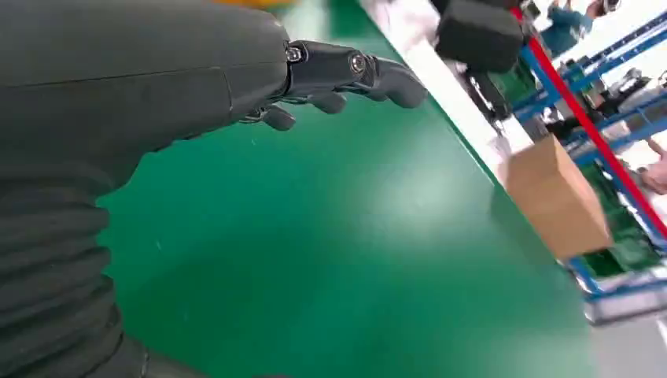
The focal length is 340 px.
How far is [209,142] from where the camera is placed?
0.321m

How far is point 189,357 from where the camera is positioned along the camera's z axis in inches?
9.16
